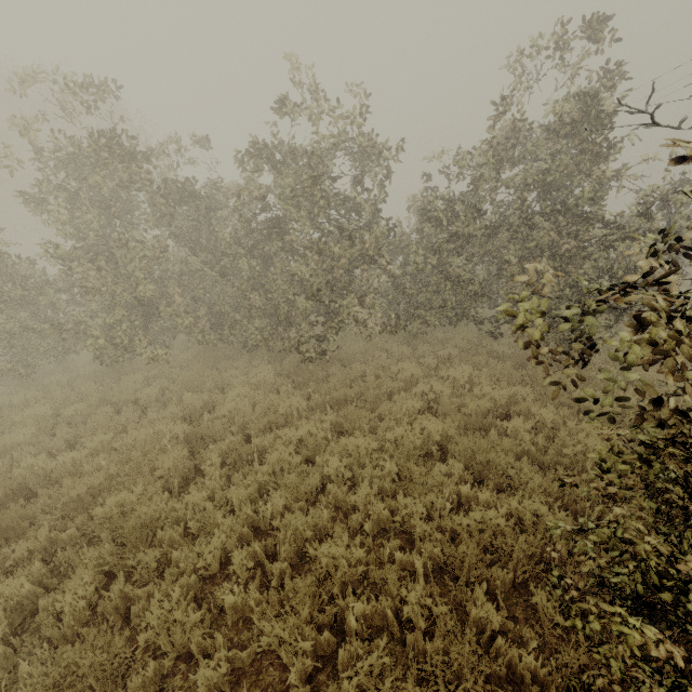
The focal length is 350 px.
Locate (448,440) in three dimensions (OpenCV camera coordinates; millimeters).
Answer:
(1879, 1740, 6363)

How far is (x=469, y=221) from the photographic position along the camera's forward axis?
7.72 metres

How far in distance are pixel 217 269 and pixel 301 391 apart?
432cm

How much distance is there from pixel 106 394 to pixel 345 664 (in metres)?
8.26

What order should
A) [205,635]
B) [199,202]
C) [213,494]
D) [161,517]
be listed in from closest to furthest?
[205,635]
[161,517]
[213,494]
[199,202]

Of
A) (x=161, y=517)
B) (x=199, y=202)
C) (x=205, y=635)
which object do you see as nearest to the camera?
(x=205, y=635)

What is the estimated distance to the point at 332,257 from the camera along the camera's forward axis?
916cm

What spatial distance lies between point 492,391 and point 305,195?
603 cm

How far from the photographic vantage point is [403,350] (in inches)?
395

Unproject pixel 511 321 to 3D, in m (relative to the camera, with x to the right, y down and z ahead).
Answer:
(4.49, -0.66, 9.37)

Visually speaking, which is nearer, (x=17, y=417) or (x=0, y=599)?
(x=0, y=599)

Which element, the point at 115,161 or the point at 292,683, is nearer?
the point at 292,683

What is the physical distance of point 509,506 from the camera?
4.79 metres

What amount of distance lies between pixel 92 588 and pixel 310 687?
111 inches

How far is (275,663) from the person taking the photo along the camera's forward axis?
11.5ft

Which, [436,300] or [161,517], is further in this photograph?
[436,300]

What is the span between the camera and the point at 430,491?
4871 mm

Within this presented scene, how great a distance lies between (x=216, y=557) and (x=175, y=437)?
319cm

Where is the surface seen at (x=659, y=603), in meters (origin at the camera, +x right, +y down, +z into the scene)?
(2.12, 1.75, 2.34)

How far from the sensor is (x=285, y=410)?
7.52 meters

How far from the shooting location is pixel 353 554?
165 inches

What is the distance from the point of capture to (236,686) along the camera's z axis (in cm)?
335

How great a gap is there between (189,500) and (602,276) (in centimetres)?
892
